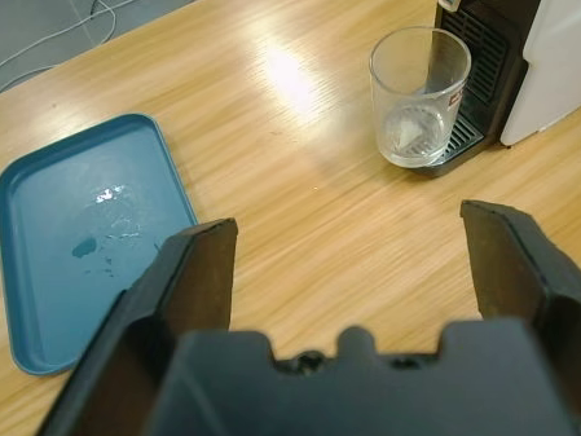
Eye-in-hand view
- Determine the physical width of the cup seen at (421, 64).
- about 64 mm
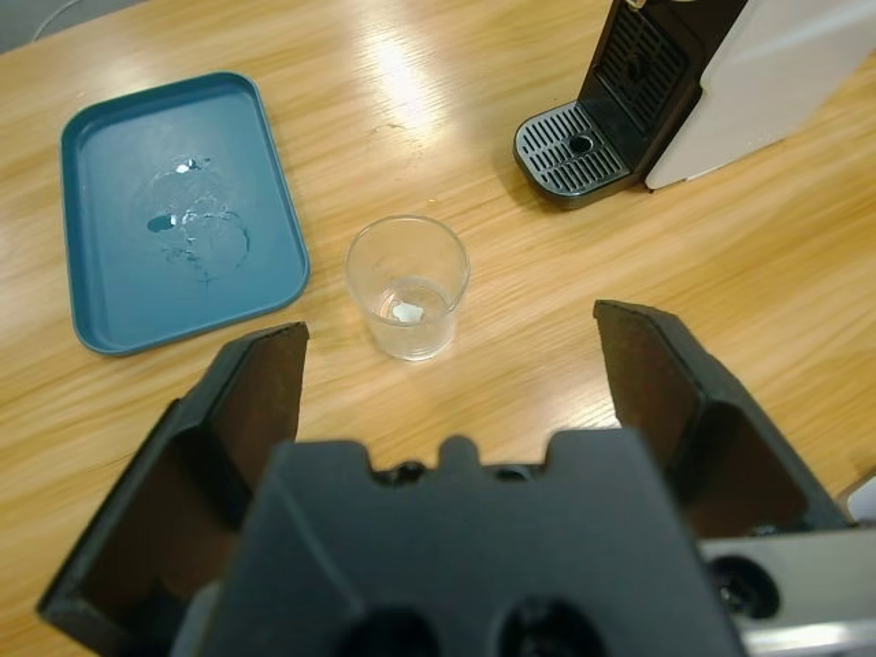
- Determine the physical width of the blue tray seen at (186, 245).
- about 172 mm
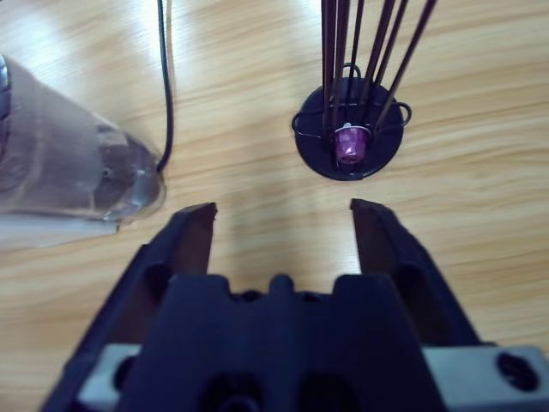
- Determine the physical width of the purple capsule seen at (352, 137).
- about 27 mm
